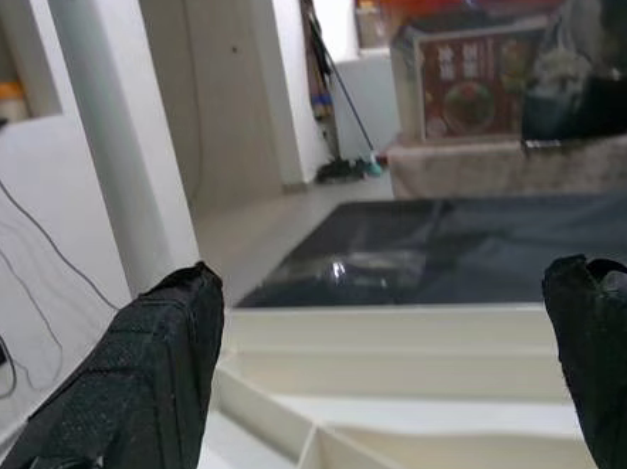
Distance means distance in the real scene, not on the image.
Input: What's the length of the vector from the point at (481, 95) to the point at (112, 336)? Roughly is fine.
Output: 1027 millimeters
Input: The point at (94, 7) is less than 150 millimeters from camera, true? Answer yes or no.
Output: no
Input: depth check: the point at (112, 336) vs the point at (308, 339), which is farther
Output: the point at (308, 339)
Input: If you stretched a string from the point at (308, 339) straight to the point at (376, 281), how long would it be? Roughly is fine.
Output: 162 millimeters
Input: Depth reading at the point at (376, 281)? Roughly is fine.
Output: 533 millimeters
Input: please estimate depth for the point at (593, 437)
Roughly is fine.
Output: 88 millimeters
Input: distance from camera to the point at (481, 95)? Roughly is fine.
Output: 1018 millimeters
